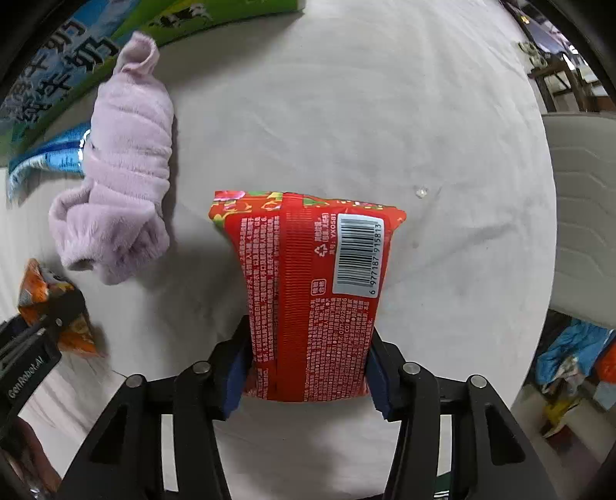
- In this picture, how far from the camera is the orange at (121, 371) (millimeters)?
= orange not visible
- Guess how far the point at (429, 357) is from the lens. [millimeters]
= 105
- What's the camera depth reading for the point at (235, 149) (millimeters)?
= 97
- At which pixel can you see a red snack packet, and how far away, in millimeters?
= (312, 284), 78mm
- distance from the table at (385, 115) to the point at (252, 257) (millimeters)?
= 86
